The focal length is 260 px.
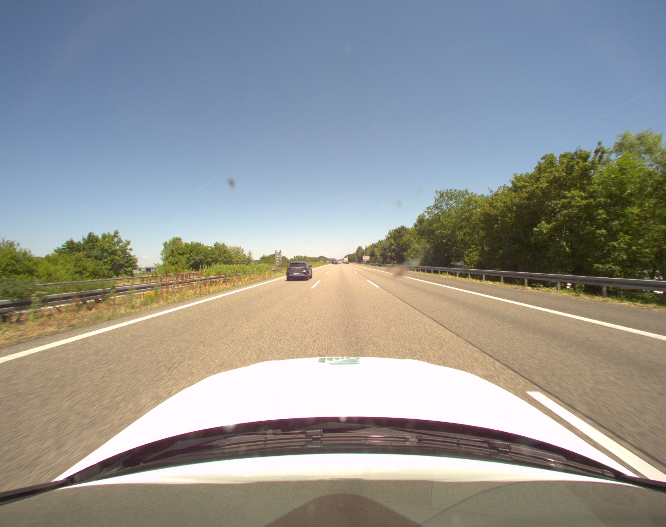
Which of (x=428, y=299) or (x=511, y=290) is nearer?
(x=428, y=299)

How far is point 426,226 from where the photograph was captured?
33770mm

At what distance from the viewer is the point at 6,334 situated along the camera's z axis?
5644 mm

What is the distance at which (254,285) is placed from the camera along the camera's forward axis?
1777 centimetres

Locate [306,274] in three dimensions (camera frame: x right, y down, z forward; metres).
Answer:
(-1.93, 0.78, 19.01)

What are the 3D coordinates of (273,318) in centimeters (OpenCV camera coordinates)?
(-159, 145, 704)

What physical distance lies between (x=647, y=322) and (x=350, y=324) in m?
6.64

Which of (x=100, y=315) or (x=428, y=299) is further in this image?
(x=428, y=299)

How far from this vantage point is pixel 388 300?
9834 mm

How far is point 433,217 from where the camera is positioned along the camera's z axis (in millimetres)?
32950

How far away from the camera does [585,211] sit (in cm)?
1518

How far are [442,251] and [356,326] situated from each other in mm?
30165

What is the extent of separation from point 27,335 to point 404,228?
54.5m

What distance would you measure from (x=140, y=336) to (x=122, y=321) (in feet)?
6.88

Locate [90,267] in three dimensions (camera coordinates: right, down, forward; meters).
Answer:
(-30.27, 0.48, 32.82)

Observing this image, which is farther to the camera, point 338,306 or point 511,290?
point 511,290

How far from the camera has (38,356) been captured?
448cm

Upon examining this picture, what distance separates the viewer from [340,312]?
25.3ft

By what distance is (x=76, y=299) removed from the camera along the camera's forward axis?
25.4ft

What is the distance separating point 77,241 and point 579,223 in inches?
2085

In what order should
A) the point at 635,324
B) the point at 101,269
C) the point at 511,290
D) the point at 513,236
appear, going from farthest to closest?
the point at 101,269 → the point at 513,236 → the point at 511,290 → the point at 635,324

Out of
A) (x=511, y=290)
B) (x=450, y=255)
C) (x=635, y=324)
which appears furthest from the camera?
(x=450, y=255)

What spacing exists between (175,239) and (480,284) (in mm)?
68507
